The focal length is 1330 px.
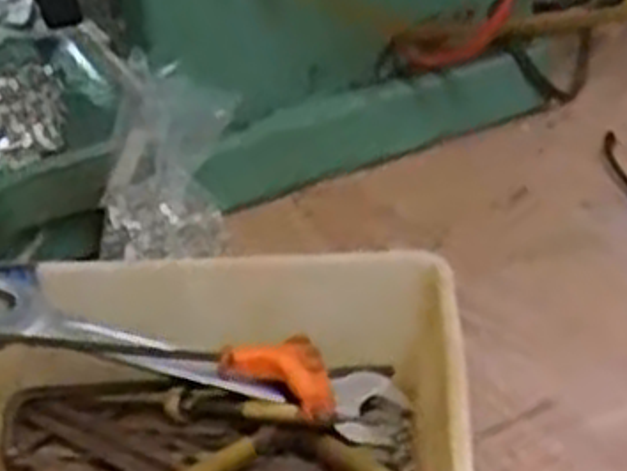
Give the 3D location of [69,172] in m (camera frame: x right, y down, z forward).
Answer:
(-0.111, -0.029, 0.609)

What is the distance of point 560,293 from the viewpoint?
0.619 m

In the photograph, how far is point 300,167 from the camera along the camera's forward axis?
715mm

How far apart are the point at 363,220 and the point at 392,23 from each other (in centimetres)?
10.4

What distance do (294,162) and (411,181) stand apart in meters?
0.065

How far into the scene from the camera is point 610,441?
0.537m

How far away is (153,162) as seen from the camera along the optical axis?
0.620 meters

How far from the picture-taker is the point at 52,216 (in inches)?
24.26

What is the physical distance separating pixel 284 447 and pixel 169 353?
59mm

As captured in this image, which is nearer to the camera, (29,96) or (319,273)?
(319,273)

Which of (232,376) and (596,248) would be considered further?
(596,248)

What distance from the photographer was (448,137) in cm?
74.4

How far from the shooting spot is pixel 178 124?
0.613m

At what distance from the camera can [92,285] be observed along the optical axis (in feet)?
1.783

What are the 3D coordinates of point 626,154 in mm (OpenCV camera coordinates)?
(168, -43, 724)

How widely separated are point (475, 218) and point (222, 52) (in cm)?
15.3

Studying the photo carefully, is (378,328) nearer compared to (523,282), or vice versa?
(378,328)

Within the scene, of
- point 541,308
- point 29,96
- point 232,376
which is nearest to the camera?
point 232,376

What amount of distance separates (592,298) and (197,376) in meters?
0.196

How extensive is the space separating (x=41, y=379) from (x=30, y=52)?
0.770 ft

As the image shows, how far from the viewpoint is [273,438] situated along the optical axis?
1.707 feet

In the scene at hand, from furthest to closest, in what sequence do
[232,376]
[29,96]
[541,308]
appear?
[29,96] → [541,308] → [232,376]

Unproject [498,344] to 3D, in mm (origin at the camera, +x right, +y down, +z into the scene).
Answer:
(81, 48, 585)
